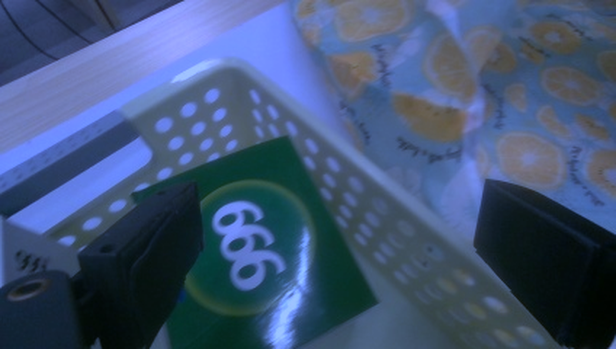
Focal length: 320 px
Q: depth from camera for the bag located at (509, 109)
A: 26cm
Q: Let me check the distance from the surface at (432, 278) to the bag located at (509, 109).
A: 19cm
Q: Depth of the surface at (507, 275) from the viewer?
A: 8cm
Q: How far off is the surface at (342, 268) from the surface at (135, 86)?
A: 25cm
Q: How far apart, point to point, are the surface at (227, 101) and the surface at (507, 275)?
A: 16cm
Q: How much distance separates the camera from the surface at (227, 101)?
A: 19cm
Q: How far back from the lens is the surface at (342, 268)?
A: 12cm
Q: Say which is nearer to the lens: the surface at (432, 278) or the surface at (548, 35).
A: the surface at (432, 278)
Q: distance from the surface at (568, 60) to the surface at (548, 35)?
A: 4cm
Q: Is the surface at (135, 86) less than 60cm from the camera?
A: yes
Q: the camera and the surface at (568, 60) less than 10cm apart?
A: no
